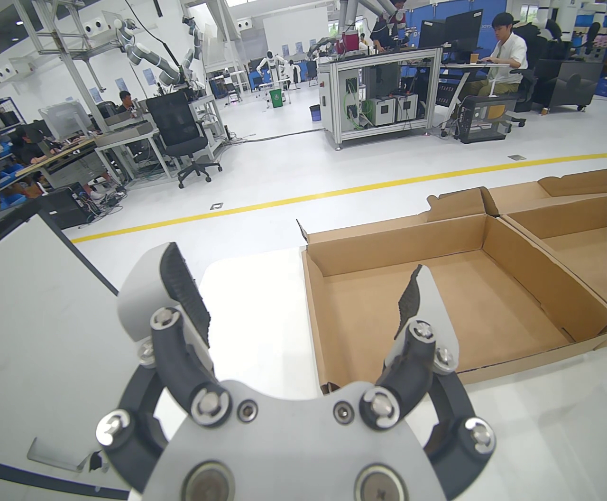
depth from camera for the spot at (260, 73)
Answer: about 558.6 centimetres
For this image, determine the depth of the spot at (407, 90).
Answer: about 289.9 centimetres
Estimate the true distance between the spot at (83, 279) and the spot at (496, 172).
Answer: about 279.0 centimetres
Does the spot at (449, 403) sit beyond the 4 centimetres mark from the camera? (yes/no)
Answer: yes
